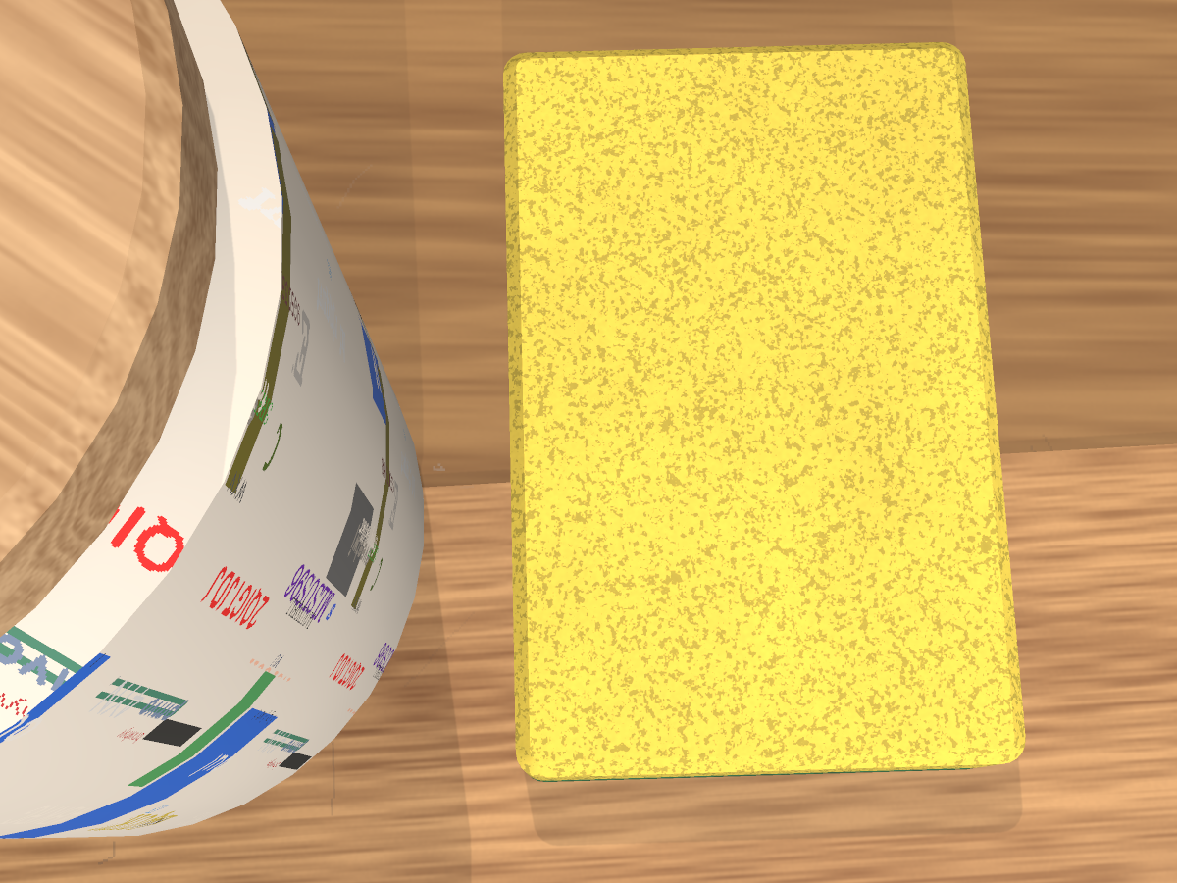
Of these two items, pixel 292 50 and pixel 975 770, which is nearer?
pixel 975 770

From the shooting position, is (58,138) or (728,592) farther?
(728,592)

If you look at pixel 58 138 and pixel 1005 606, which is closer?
pixel 58 138

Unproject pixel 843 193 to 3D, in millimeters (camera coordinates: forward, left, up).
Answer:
(237, -37, 36)

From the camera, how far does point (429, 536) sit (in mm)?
250

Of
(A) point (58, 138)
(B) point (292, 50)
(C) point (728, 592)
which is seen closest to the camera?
(A) point (58, 138)

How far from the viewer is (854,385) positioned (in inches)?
9.06

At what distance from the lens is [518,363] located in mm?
231

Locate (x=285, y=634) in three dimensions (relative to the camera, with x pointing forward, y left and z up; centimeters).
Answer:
(16.9, 3.1, -2.0)

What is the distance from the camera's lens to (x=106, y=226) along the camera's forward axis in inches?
4.24

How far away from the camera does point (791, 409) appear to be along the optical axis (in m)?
0.23

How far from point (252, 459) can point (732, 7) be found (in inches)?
6.58

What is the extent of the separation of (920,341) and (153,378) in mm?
142

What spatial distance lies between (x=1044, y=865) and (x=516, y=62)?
0.463ft

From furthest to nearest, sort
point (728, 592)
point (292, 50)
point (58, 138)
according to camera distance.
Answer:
point (292, 50) > point (728, 592) > point (58, 138)

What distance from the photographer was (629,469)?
0.23 m

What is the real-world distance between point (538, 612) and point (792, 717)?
0.04 meters

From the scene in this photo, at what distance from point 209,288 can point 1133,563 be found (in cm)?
17.1

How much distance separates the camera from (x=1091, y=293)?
0.854 ft

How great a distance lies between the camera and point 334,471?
0.16m

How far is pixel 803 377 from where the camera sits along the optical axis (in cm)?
23.0

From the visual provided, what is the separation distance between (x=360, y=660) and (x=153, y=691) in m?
0.08

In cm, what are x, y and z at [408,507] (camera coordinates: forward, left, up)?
(22.2, 2.5, -0.9)
